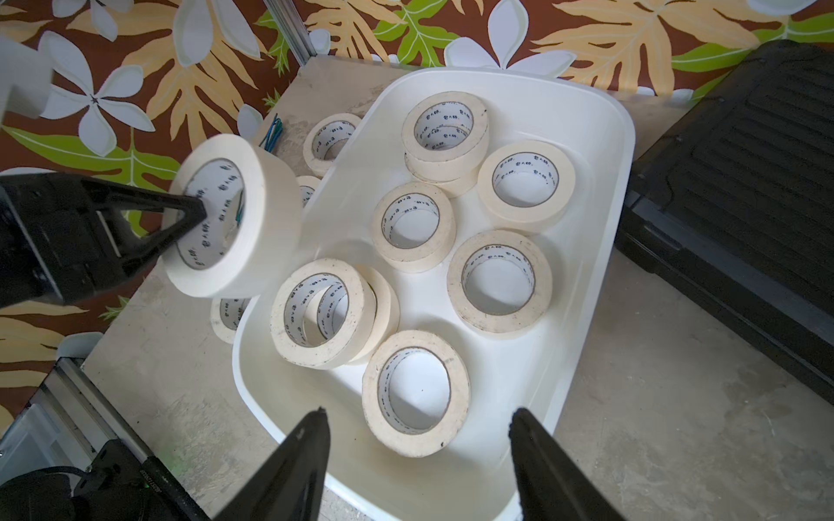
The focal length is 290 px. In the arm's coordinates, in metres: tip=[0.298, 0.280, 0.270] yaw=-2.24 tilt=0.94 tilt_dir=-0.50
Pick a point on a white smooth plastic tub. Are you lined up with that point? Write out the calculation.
White smooth plastic tub: at (458, 483)
Going straight down, the gripper lands at: (469, 419)
Offset right in the image ≈ -0.013 m
Offset up in the image ≈ -0.053 m
Image right, in the arm's axes = (cos(yaw), sin(yaw)) = (cos(-2.24), sin(-2.24)) = (-0.620, -0.784)
Image up, in the arm's axes = (-sin(yaw), cos(yaw)) = (0.784, -0.620)
Move = offset right * image right + offset up * image up = -0.013 * (-0.620, -0.784) + (-0.053) * (0.784, -0.620) = (-0.033, 0.043) m
Target = tip + move = (0.298, 0.280) + (-0.033, 0.043) = (0.265, 0.323) m
Length of the move = sqrt((-0.033)^2 + 0.043^2) = 0.054 m
Lined up (within 0.02 m)? 0.054 >= 0.02, so no
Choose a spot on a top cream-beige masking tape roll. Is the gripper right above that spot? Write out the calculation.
Top cream-beige masking tape roll: at (221, 263)
Going straight down, the gripper lands at: (469, 419)
Offset right in the image ≈ -0.156 m
Offset up in the image ≈ 0.094 m
Image right, in the arm's axes = (cos(yaw), sin(yaw)) = (cos(-2.24), sin(-2.24)) = (-0.620, -0.784)
Image up, in the arm's axes = (-sin(yaw), cos(yaw)) = (0.784, -0.620)
Move = offset right * image right + offset up * image up = -0.156 * (-0.620, -0.784) + 0.094 * (0.784, -0.620) = (0.170, 0.064) m
Target = tip + move = (0.298, 0.280) + (0.170, 0.064) = (0.468, 0.344) m
Length of the move = sqrt(0.170^2 + 0.064^2) = 0.182 m
Lined up (within 0.02 m)? 0.182 >= 0.02, so no
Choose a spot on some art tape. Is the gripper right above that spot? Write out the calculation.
Art tape: at (499, 245)
Going straight down, the gripper lands at: (469, 419)
Offset right in the image ≈ 0.052 m
Offset up in the image ≈ 0.173 m
Image right, in the arm's axes = (cos(yaw), sin(yaw)) = (cos(-2.24), sin(-2.24)) = (-0.620, -0.784)
Image up, in the arm's axes = (-sin(yaw), cos(yaw)) = (0.784, -0.620)
Move = offset right * image right + offset up * image up = 0.052 * (-0.620, -0.784) + 0.173 * (0.784, -0.620) = (0.103, -0.148) m
Target = tip + move = (0.298, 0.280) + (0.103, -0.148) = (0.401, 0.132) m
Length of the move = sqrt(0.103^2 + (-0.148)^2) = 0.180 m
Lined up (within 0.02 m)? 0.180 >= 0.02, so no
